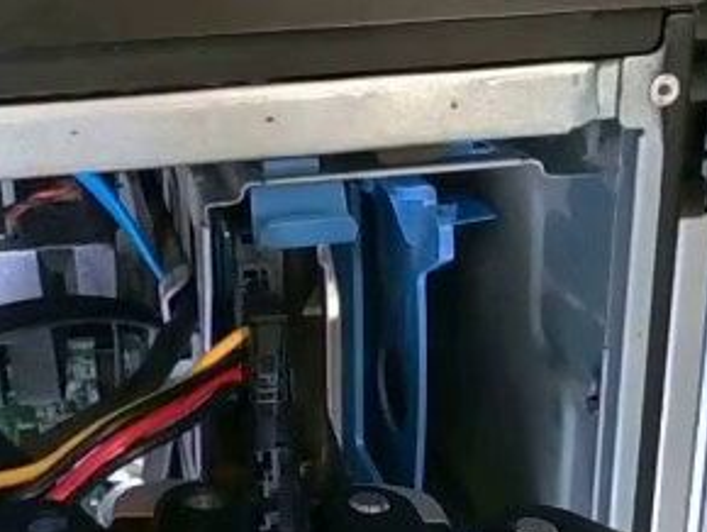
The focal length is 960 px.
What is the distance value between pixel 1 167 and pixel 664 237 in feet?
0.351

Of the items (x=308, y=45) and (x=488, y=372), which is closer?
(x=308, y=45)

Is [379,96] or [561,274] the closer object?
[379,96]

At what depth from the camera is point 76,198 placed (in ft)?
0.677

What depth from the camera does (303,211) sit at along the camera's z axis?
0.160 meters

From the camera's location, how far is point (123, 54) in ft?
0.426

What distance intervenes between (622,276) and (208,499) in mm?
90

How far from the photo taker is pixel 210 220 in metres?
0.166

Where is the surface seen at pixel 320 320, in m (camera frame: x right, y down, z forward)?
(-0.006, 0.010, 0.175)

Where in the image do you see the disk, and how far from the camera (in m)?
[296, 374], 0.176 m

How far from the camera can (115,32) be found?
0.127 m

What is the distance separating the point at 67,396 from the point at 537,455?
0.360ft

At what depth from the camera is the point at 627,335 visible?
0.173 m

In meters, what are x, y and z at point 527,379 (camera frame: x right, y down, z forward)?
(0.037, 0.024, 0.219)

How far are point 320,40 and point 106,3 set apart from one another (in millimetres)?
31

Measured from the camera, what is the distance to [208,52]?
13.3 cm

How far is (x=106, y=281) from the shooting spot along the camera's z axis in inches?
8.58
